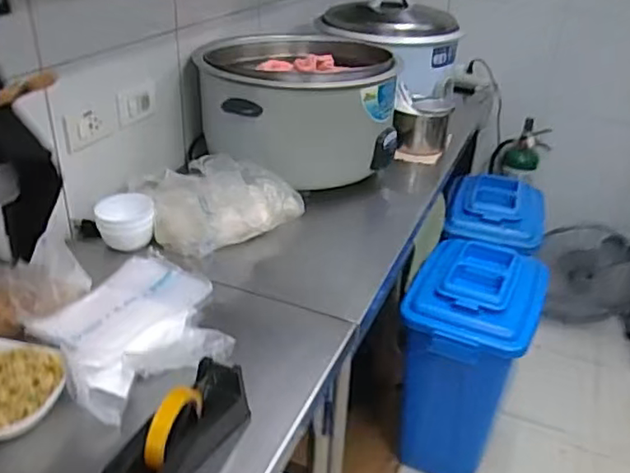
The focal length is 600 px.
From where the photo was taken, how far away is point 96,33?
1102 mm

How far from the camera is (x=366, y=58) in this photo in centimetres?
144.9

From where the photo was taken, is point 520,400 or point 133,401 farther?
point 520,400

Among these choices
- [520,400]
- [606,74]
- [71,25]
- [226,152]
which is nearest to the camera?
[71,25]

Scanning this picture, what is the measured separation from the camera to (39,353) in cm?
80.8

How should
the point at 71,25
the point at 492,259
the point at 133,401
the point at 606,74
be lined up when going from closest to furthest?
1. the point at 133,401
2. the point at 71,25
3. the point at 492,259
4. the point at 606,74

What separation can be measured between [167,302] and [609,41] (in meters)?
1.754

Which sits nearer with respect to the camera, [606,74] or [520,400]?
[606,74]

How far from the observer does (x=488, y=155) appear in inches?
89.59

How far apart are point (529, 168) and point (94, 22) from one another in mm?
1703

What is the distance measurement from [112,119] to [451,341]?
0.911m

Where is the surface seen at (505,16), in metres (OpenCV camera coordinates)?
(0.650, -0.750, 2.054)

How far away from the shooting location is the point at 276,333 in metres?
1.168

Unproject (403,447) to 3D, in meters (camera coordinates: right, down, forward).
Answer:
(0.258, 0.611, 1.733)

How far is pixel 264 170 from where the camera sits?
4.059ft

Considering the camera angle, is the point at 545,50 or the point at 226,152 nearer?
the point at 226,152

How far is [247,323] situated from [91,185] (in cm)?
41.0

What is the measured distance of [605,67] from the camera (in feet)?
6.670

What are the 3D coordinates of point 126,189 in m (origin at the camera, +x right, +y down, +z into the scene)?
(-0.380, -0.095, 1.204)

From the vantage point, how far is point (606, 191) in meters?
2.183

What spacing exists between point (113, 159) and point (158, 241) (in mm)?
210

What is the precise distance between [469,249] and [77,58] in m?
1.132

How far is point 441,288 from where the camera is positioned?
4.960 ft
